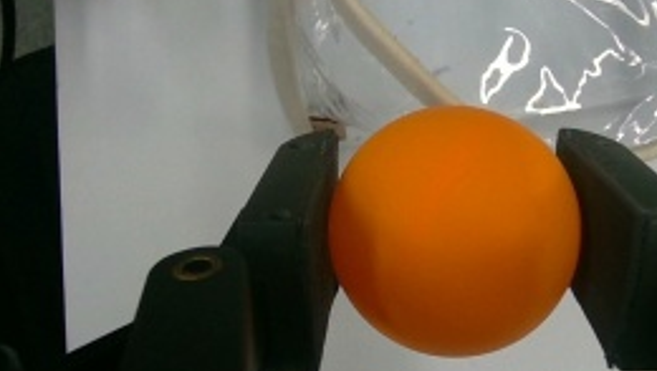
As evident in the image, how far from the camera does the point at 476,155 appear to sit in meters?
0.087

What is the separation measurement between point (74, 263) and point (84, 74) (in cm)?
12.1

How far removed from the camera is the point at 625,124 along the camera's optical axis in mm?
299

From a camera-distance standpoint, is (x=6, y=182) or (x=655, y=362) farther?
(x=6, y=182)

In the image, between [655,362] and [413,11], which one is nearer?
[655,362]

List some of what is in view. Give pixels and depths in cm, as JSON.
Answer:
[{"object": "orange ball", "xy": [451, 228], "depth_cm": 8.2}]

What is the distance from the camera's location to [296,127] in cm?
28.3

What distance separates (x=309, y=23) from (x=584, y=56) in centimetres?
17.1

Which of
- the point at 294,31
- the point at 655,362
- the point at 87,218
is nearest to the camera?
the point at 655,362

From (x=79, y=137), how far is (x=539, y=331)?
30.9 cm

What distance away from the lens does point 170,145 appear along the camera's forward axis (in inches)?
14.22

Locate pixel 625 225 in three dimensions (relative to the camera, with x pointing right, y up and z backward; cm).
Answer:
(4.2, -0.6, -7.3)

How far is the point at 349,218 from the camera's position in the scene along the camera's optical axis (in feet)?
0.299

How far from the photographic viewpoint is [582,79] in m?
0.306

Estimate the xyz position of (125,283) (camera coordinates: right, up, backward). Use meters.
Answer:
(-0.123, -0.061, -0.359)

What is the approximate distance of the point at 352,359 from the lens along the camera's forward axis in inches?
12.70

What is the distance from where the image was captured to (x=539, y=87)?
1.023ft
